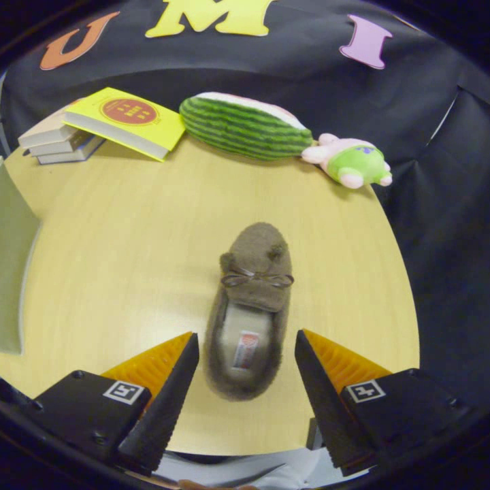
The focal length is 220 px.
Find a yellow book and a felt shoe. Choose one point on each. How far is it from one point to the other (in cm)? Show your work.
Yellow book: pixel (113, 114), depth ≈ 30.7 cm
Felt shoe: pixel (249, 312), depth ≈ 22.3 cm
Offset in the image plane ≈ 48.4 cm
Depth offset = 30.7 - 22.3 = 8.4 cm
Straight-line distance = √(offset in the image plane² + depth offset²) = √(48.4² + 8.4²) = 49.1 cm
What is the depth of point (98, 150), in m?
0.400
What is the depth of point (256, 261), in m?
0.241
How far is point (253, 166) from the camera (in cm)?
45.0
